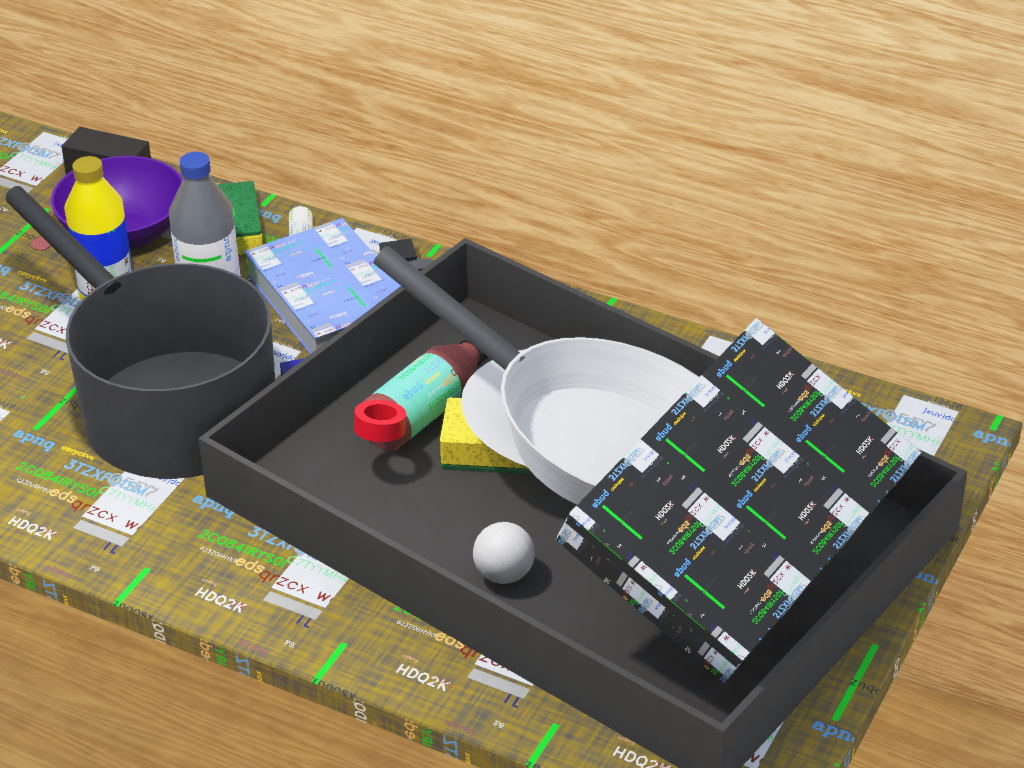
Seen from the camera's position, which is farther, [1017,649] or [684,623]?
[1017,649]

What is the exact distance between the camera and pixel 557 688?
202.8 cm

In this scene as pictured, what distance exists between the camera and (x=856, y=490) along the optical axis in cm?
203.4

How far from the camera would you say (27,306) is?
2474 mm

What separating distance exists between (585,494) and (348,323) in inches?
16.95

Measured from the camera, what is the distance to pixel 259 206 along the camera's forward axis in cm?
260.7

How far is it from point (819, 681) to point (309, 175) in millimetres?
1302

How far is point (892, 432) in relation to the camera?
207.1cm

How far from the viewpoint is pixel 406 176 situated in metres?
3.014

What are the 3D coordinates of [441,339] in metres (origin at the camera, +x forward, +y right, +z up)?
(2.417, -0.074, 0.046)

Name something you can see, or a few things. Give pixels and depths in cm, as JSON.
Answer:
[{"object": "ball", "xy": [503, 552], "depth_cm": 210.4}]

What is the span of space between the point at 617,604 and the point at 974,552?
3.118ft

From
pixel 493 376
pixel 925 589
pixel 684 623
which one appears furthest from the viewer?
pixel 493 376

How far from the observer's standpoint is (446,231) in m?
3.039

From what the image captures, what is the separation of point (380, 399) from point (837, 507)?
0.483 meters

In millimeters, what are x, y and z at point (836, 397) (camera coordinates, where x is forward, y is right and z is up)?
(2077, 291, -12)

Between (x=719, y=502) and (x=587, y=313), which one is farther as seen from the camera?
(x=587, y=313)

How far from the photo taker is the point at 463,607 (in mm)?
2056
